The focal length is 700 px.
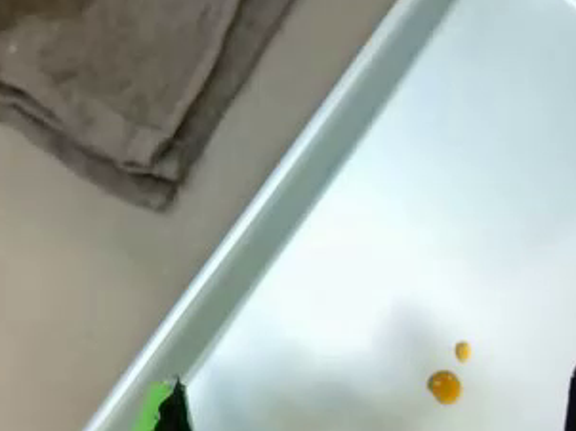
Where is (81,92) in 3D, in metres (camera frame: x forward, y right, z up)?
(0.230, -0.071, 0.042)

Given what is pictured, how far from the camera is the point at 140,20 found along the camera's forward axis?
0.237 meters

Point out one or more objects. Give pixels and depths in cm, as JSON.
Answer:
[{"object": "metal tray", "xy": [269, 187], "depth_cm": 22.5}]

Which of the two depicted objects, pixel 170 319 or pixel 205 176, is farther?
pixel 205 176

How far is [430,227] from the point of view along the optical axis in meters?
0.252

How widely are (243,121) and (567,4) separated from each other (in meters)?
0.144

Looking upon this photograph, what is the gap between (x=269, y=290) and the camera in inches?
9.68

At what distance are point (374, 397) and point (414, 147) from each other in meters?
0.092

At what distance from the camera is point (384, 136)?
255 mm

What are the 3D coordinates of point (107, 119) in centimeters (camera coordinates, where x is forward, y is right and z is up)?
(22.9, -6.1, 3.3)

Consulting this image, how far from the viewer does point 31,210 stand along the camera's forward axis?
0.245 m

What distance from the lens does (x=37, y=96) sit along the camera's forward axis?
22.7cm

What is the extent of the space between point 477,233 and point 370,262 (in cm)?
4.2

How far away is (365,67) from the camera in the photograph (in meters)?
0.233

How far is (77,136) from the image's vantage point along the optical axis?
0.746 feet

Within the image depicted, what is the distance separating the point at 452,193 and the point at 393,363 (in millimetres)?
66
